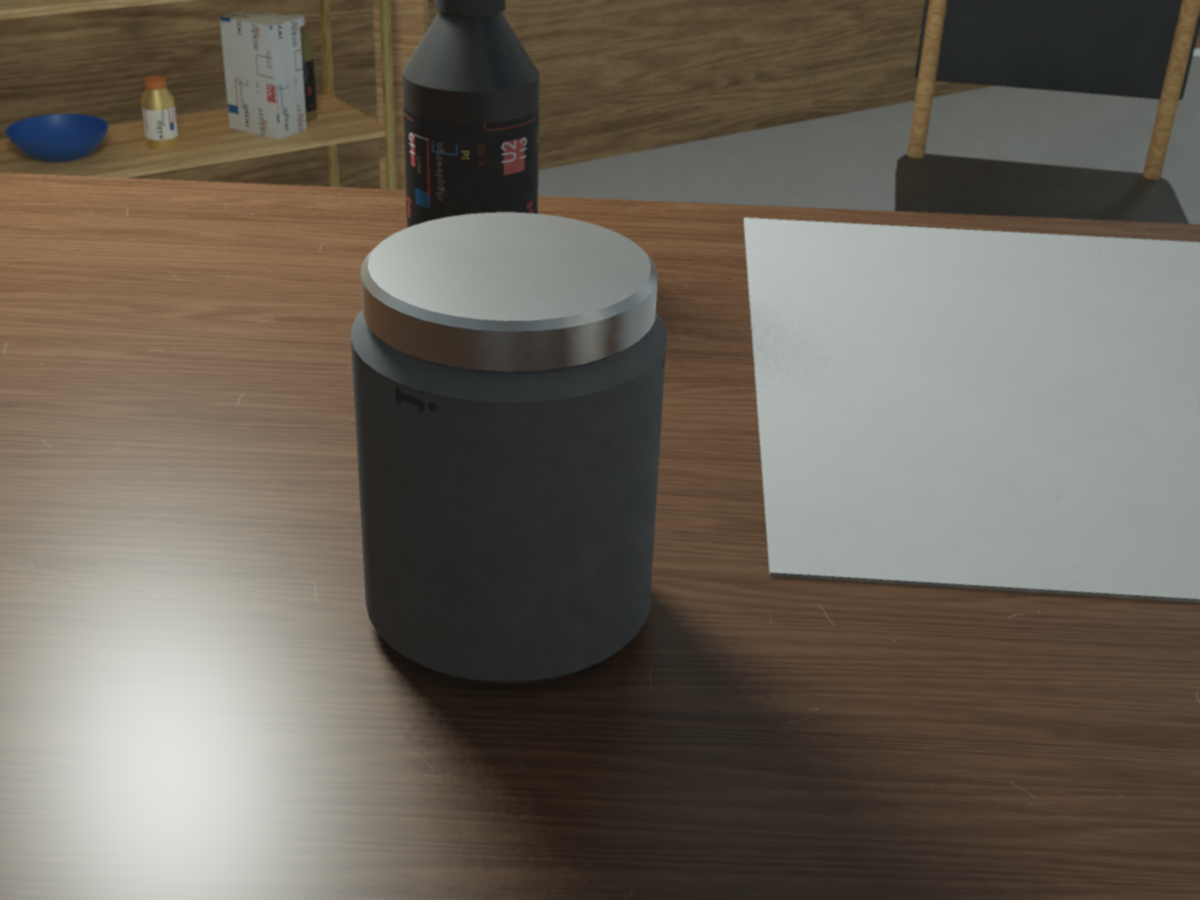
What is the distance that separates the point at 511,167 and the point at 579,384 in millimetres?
286

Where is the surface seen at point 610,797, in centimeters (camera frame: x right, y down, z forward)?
(0.3, 9.0, 37.9)

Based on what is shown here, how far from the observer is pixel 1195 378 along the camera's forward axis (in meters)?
0.605

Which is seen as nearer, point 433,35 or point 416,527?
point 416,527

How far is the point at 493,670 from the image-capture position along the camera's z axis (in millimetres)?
408

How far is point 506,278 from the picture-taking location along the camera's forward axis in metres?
0.384

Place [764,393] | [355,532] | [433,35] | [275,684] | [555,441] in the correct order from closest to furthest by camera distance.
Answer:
[555,441]
[275,684]
[355,532]
[764,393]
[433,35]

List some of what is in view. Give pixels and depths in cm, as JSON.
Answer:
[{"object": "jar", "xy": [508, 443], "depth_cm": 37.2}]

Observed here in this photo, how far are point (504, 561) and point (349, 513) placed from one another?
4.77 inches

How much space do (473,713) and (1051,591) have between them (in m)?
0.192

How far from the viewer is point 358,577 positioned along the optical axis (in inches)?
18.18

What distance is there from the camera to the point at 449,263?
0.392 m

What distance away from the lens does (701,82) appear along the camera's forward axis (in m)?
3.889

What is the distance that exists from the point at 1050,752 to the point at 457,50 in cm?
37.7

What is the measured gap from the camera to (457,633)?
0.403 metres

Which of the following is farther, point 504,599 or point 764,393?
point 764,393

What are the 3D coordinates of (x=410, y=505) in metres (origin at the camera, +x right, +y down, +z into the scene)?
(-0.051, 0.015, 0.390)

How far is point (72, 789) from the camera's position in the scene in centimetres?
37.5
